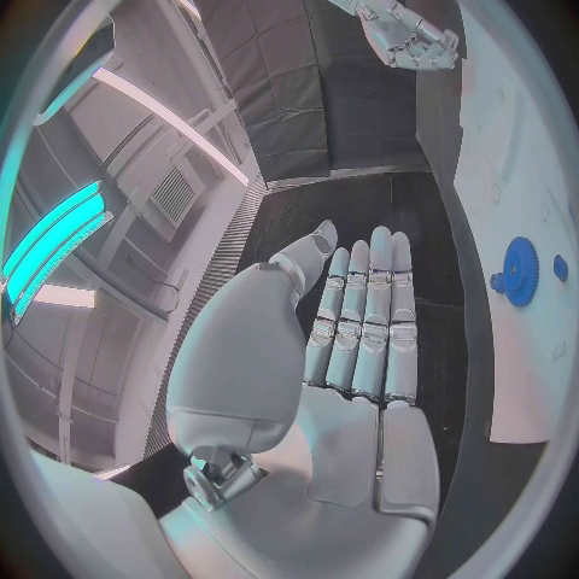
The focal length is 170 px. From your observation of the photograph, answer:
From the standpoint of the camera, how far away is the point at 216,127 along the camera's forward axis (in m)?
1.776

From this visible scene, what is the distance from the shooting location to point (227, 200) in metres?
1.634

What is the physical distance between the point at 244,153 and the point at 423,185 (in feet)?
8.389

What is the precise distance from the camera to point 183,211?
4.794 feet

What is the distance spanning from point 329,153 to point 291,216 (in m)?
0.508

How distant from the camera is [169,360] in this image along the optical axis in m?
0.942

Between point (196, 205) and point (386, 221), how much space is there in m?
2.026

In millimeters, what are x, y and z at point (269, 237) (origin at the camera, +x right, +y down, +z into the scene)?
(-156, -293, 1074)

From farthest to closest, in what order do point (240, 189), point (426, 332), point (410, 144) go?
point (240, 189) → point (410, 144) → point (426, 332)

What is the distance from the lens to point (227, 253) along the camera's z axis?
46.58 inches

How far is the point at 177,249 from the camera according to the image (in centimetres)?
150.9

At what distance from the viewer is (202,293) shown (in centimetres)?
110.0

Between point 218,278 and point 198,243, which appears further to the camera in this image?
point 198,243

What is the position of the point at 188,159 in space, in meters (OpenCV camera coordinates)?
(-1.255, -1.270, 1.499)

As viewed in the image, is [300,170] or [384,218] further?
[300,170]

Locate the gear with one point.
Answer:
(520, 262)

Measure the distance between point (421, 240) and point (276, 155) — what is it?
1120 millimetres

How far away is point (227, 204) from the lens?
5.233 feet
